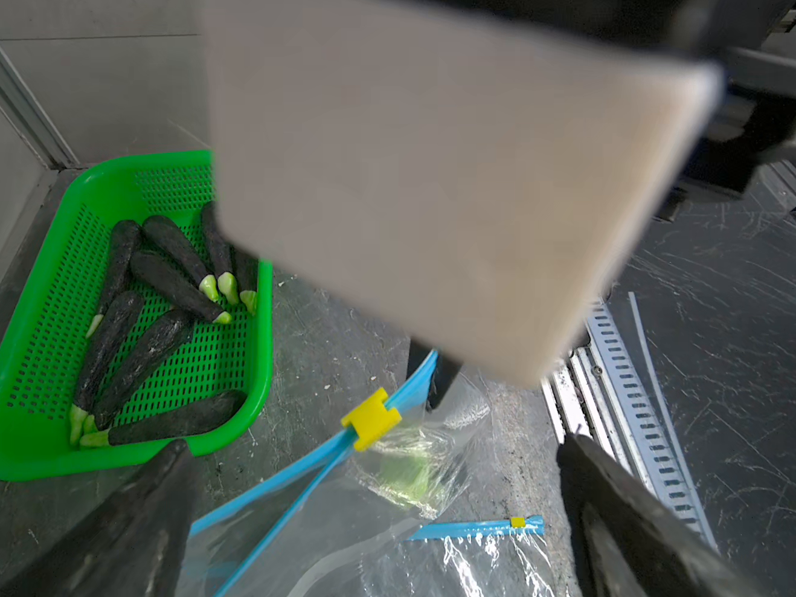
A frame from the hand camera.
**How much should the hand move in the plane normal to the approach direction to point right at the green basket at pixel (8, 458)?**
32.6 cm to the left; 23.5 cm down

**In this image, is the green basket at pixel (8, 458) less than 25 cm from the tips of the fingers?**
no

